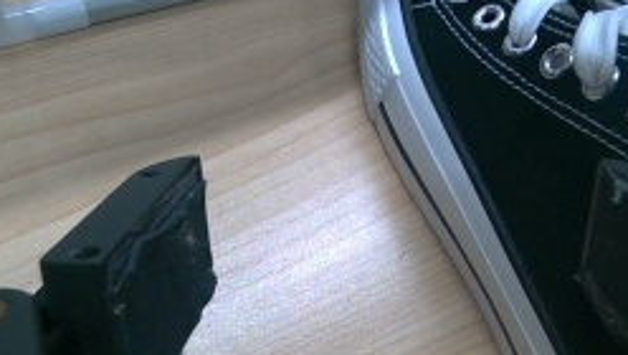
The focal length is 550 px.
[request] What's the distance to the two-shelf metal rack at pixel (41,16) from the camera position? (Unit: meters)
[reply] 0.196 m
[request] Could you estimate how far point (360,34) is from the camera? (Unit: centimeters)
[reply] 20.9 cm
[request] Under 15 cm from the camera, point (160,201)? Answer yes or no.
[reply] Yes
